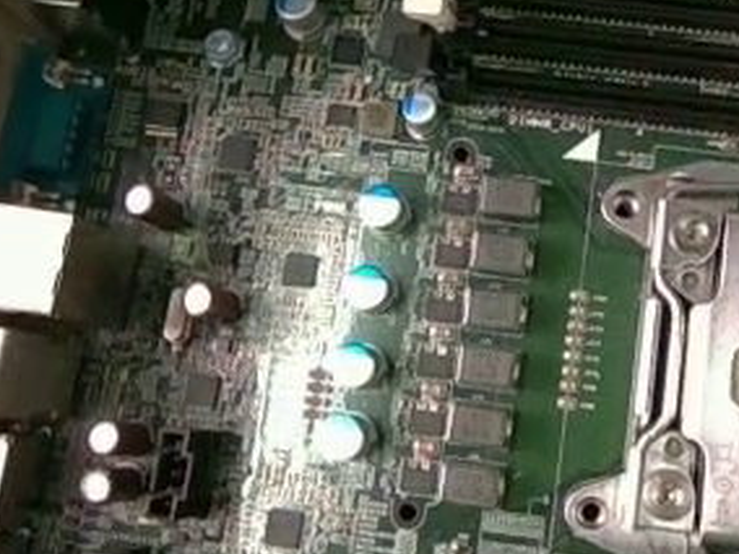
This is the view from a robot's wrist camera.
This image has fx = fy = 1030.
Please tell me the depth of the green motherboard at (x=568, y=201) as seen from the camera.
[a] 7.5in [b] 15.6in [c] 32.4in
[a]
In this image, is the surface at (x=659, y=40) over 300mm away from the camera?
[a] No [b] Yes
[a]
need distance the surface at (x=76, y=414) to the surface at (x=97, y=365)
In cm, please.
1.0cm.
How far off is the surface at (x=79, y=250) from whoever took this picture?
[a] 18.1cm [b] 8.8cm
[a]
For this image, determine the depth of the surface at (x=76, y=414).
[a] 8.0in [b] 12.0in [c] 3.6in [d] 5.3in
[a]
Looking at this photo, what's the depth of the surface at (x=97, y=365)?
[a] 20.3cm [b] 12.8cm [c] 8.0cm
[a]
